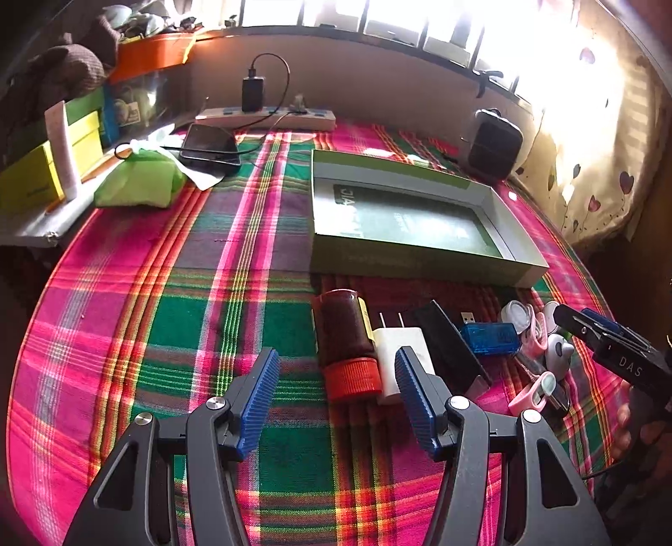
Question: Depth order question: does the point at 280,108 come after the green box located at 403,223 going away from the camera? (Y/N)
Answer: Y.

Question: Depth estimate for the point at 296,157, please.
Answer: Roughly 29.7 cm.

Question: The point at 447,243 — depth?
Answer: Roughly 23.6 cm.

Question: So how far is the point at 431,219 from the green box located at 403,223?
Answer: Roughly 4.0 cm.

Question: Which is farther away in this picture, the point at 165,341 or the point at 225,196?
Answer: The point at 225,196.

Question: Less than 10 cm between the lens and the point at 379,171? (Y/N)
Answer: N.

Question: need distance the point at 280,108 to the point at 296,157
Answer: Roughly 20.6 cm.

